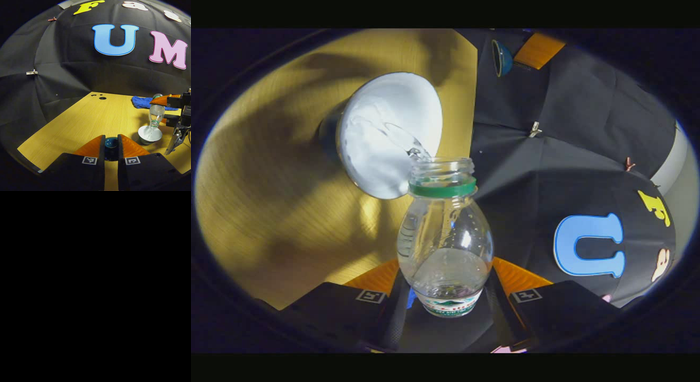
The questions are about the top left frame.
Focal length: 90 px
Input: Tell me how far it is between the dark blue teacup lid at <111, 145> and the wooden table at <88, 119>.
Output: 26.6 centimetres
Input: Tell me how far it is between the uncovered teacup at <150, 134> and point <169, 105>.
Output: 12.2 centimetres
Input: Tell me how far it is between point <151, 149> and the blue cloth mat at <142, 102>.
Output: 37.3 centimetres
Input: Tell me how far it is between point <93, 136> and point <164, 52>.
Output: 73.1 centimetres
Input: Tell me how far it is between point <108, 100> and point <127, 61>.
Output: 34.8 centimetres
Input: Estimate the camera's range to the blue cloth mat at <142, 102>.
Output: 48.2 centimetres
